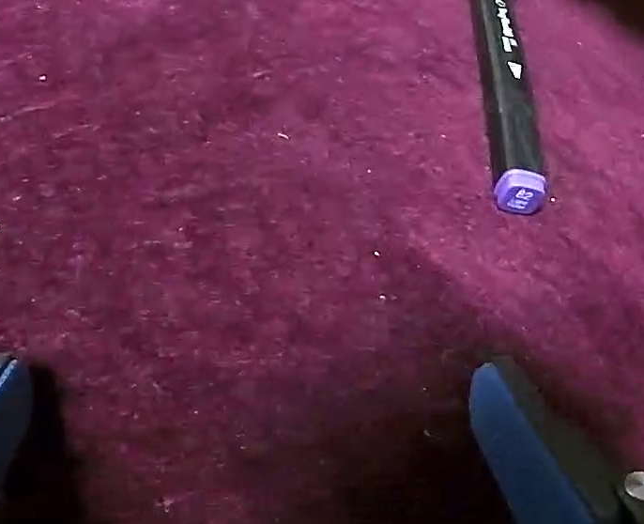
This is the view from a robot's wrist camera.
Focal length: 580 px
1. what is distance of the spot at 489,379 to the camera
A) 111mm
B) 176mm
A)
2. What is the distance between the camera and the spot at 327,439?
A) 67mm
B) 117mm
B)
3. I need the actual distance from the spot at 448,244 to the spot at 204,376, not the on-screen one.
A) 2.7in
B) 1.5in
A)
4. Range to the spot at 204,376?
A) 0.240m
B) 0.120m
B)
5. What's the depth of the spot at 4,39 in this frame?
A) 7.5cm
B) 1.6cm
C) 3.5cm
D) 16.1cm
D)
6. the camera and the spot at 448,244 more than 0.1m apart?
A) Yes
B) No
A)
